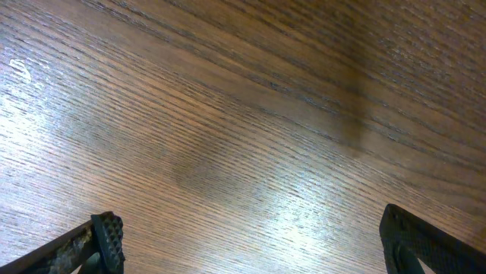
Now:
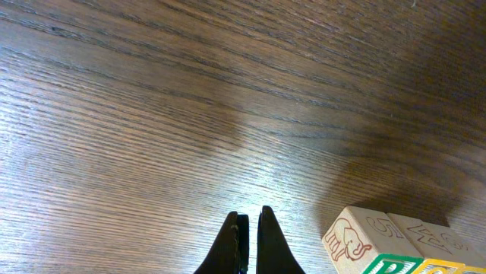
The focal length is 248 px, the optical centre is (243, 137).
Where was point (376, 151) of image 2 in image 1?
out of view
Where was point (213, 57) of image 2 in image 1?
[387, 118]
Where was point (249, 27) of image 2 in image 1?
[427, 97]
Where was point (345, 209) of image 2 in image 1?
hidden
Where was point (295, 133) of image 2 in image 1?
[433, 187]
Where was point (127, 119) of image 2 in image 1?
[295, 157]
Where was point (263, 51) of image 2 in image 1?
[431, 117]
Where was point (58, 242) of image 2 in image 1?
[196, 246]
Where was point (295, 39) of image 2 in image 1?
[463, 111]
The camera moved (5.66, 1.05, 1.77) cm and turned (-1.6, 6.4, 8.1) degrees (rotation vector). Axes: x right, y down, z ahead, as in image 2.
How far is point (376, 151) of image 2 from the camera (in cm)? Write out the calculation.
Match in image 1: out of view, so can't triangulate
Depth ~ 12.3 cm
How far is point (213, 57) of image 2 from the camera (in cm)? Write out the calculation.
Match in image 1: (387, 118)
Lens distortion: small
Without the rotation = (387, 118) rotated by (1.6, -6.4, -8.1) degrees = (348, 95)
Shift in x = 348 - 213 = 135 px
Pixels from centre = 348 - 243 = 105 px
Depth = (focal length * move right - pixels from centre * move ahead) / shift = (248 * 5.66 - 105 * 1.77) / 135 = (1403.68 - 185.85) / 135 = 1217.83 / 135 = 9.0 cm
